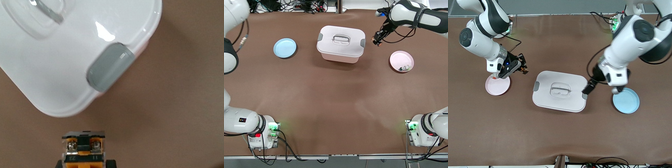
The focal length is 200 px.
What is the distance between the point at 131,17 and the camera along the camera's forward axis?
251 millimetres

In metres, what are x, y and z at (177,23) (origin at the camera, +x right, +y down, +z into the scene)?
(0.120, -0.111, 0.387)

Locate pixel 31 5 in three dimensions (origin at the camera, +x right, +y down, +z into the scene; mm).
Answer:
(-116, -113, 289)

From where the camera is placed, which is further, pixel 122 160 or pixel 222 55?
pixel 122 160

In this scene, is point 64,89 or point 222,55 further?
point 222,55

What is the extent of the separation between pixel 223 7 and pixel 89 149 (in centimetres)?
36.5

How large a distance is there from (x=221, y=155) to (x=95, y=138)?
0.31 m

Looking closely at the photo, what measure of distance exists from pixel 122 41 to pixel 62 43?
0.273 ft

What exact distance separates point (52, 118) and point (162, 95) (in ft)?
0.81

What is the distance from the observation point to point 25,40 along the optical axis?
11.41 inches

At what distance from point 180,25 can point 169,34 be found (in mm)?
25

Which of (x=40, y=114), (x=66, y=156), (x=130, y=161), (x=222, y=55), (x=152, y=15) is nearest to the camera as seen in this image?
(x=66, y=156)

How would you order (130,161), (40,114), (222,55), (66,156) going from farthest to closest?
1. (40,114)
2. (130,161)
3. (222,55)
4. (66,156)

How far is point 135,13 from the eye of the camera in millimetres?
250

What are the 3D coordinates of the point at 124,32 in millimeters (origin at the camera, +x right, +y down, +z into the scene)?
(15, -63, 252)

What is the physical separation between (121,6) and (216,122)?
260 millimetres

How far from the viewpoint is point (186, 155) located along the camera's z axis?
36.8 cm

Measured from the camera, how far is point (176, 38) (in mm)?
386

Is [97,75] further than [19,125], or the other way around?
[19,125]

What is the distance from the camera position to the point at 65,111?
0.27 metres

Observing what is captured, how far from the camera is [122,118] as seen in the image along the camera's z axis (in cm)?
40.3

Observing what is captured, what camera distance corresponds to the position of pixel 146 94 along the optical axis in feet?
1.29

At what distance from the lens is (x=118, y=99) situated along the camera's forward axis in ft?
1.34
